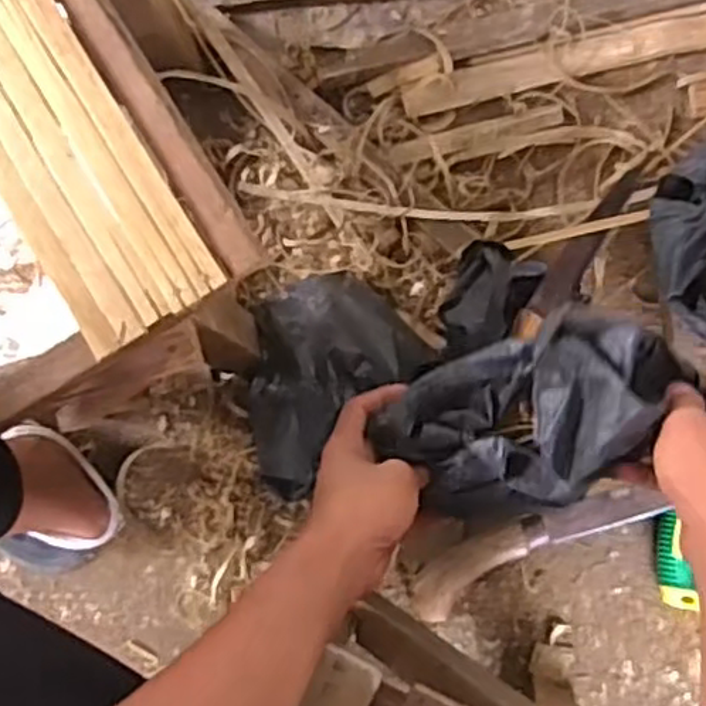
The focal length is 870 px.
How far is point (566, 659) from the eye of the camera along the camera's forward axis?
0.740 m

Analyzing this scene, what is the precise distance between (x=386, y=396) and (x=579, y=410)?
14.0 centimetres

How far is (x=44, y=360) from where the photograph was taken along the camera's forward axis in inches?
18.66

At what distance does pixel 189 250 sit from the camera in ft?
1.518

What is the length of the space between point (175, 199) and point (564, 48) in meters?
0.475

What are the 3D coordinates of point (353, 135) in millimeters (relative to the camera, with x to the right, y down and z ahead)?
(1, -197, 792)

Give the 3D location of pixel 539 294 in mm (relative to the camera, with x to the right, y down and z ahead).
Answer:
(158, -49, 731)

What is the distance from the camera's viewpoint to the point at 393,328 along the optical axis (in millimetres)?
722

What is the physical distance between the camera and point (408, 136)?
0.796 m

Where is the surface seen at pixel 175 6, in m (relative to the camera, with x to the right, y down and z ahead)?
(-0.151, -0.295, 0.752)

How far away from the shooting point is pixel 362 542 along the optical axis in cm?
49.7

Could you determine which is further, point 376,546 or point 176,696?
point 376,546

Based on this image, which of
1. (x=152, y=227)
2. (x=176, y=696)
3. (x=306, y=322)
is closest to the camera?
(x=176, y=696)

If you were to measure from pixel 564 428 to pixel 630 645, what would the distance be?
1.091 feet

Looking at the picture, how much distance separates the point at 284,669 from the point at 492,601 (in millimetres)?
373

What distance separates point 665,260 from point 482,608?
336 mm

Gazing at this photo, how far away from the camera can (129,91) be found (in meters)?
0.471

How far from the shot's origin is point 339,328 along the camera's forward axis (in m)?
0.714

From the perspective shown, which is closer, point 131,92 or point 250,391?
point 131,92

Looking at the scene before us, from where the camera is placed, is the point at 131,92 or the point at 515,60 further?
the point at 515,60

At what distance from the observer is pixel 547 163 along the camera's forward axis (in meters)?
0.792

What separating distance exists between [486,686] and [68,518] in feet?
1.216

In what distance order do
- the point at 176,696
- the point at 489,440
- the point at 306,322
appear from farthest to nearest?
the point at 306,322 > the point at 489,440 > the point at 176,696
